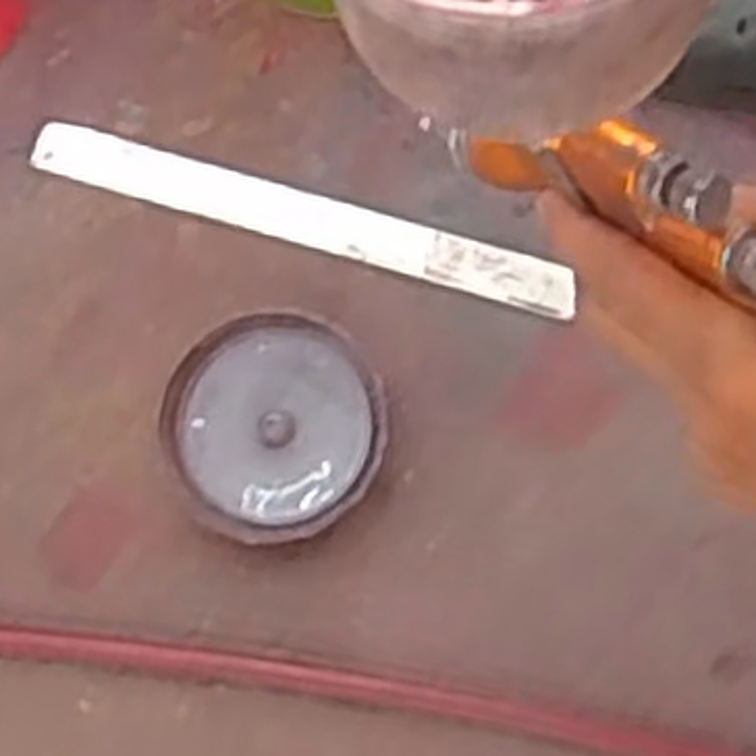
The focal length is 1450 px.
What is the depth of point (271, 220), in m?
0.723
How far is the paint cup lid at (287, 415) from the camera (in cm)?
68.7
